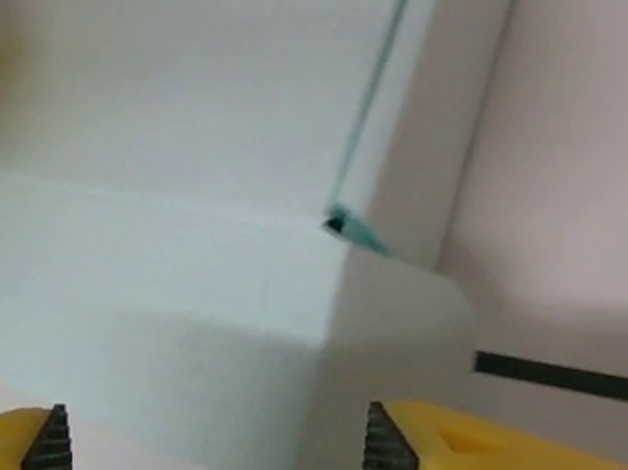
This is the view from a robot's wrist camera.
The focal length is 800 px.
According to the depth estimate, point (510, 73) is 17.1 centimetres from the camera.
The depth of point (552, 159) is 16.1 centimetres.
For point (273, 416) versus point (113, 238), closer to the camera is point (273, 416).
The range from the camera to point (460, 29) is 14.8 centimetres.
